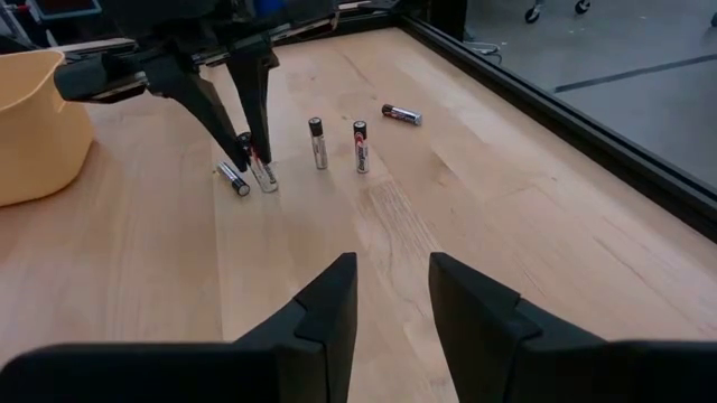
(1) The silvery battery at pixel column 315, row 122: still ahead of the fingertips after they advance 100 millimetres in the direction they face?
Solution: Yes.
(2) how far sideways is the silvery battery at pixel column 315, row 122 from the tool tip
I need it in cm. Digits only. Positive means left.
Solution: +4.6
